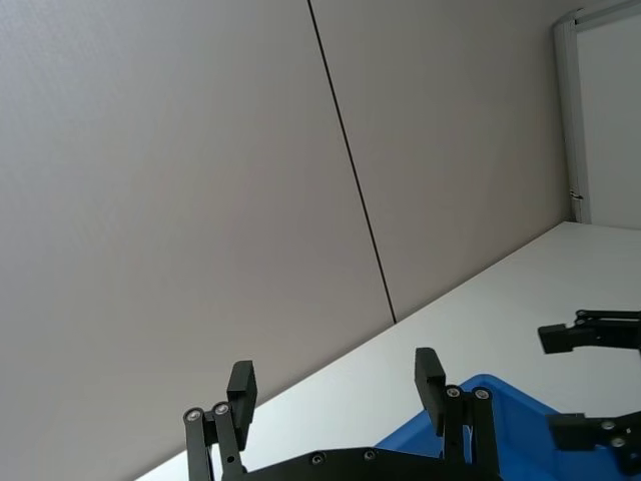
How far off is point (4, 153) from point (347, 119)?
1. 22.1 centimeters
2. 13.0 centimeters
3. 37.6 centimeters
3. 37.6 centimeters
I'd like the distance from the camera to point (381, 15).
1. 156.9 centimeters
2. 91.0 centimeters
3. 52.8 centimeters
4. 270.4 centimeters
3. 52.8 centimeters
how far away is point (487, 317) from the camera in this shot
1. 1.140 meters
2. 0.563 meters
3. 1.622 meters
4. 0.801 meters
2. 0.563 meters
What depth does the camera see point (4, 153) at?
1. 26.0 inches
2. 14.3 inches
2. 14.3 inches
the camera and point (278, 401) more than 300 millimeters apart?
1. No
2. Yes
2. Yes
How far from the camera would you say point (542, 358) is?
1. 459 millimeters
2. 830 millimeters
1. 459 millimeters
